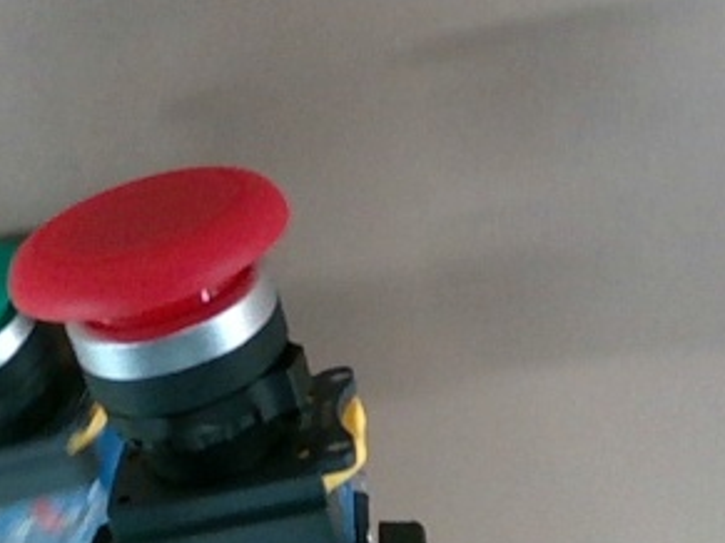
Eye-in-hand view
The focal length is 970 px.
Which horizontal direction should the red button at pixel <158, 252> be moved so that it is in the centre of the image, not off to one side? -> right
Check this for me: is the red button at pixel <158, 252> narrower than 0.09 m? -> yes
